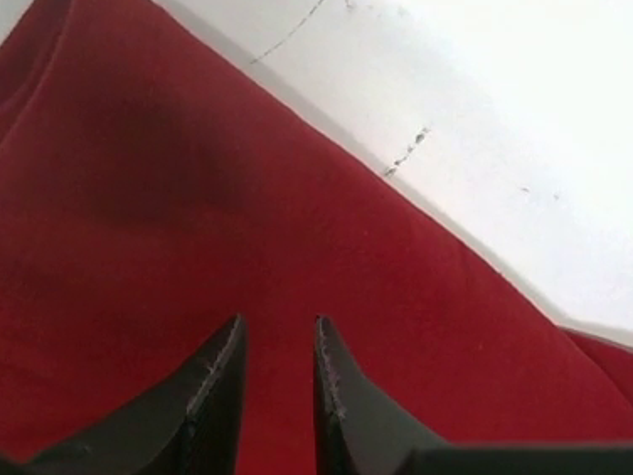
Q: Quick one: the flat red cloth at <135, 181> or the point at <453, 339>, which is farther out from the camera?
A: The point at <453, 339>.
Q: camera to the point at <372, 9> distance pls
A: 18.0 cm.
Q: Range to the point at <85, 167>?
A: 15.7 cm.
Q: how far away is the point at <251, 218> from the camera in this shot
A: 17.8 cm.
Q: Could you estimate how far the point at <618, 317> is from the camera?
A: 28.4 cm.
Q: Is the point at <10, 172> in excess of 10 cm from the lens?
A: Yes.
